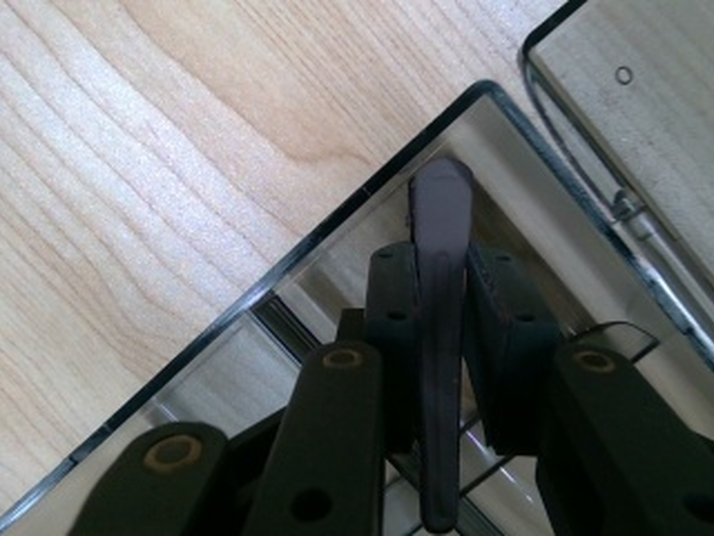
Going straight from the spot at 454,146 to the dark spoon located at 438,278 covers 38 mm.
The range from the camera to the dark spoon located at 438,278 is 95 mm.
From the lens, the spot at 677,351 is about 117 mm away.
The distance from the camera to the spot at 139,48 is 121 mm.
